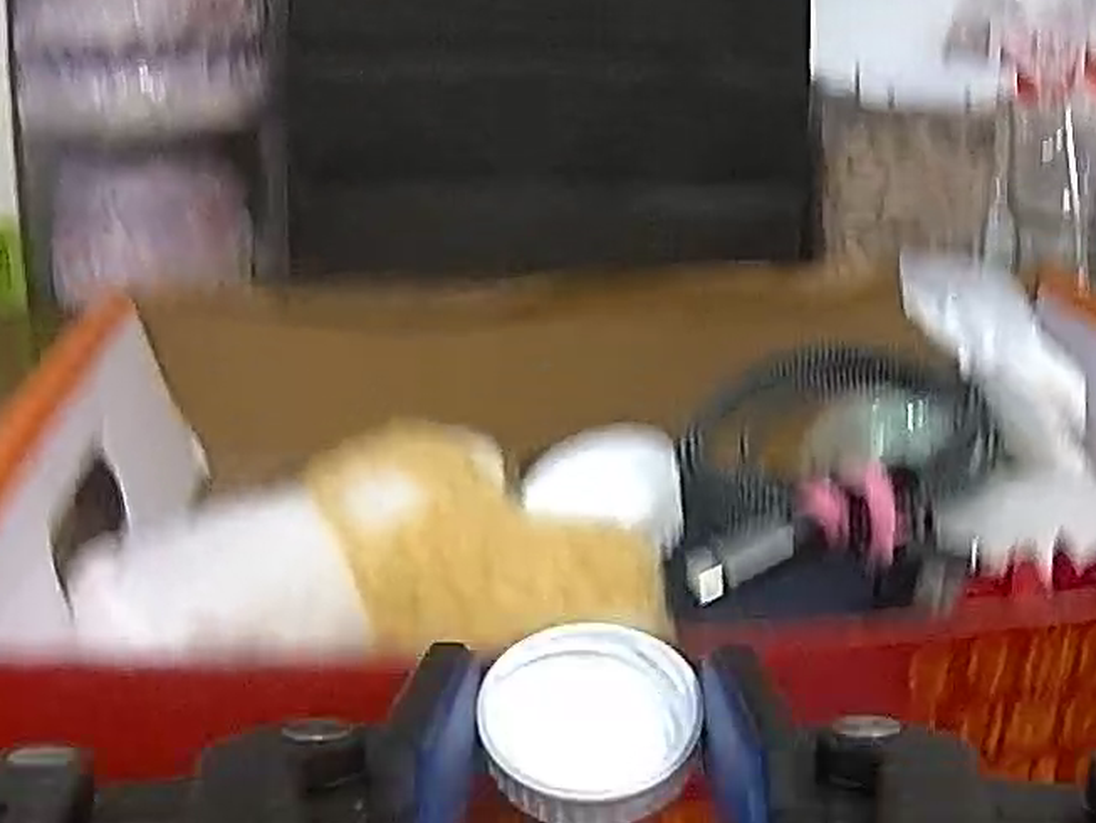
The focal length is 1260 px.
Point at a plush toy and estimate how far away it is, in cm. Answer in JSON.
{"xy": [403, 543], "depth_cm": 27.3}
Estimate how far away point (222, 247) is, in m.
0.618
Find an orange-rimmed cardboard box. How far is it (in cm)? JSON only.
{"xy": [161, 398], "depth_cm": 39.3}
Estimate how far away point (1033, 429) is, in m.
0.332
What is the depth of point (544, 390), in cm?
42.4
